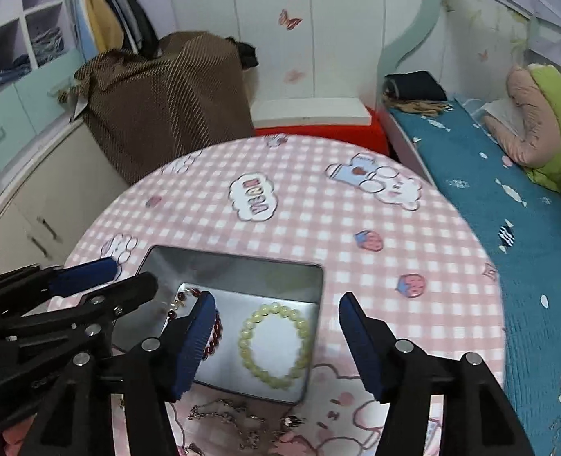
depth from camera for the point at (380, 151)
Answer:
1.187 m
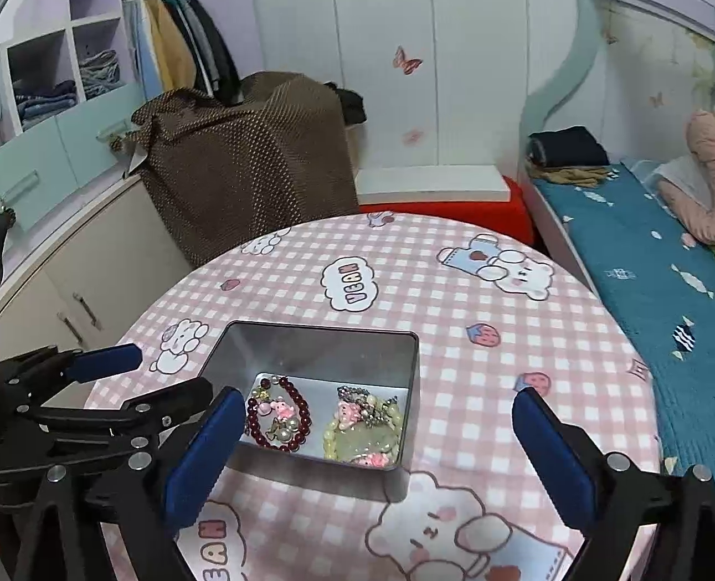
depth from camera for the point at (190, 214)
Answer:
0.946 m
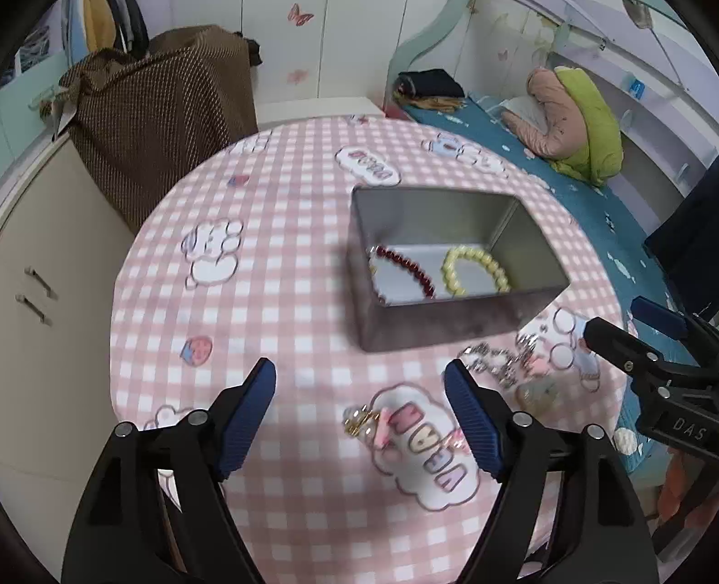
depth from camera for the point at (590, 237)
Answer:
0.776 m
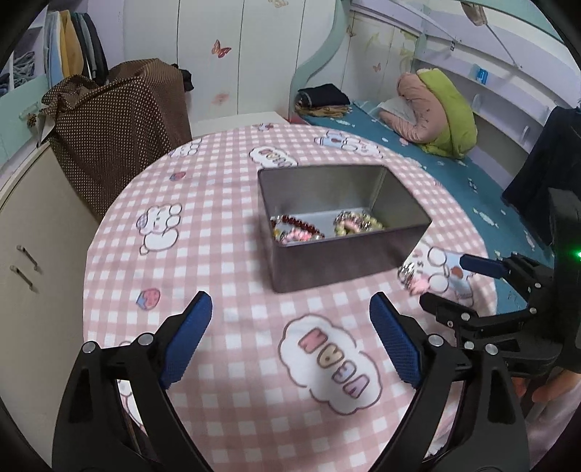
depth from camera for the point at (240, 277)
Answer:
0.200 m
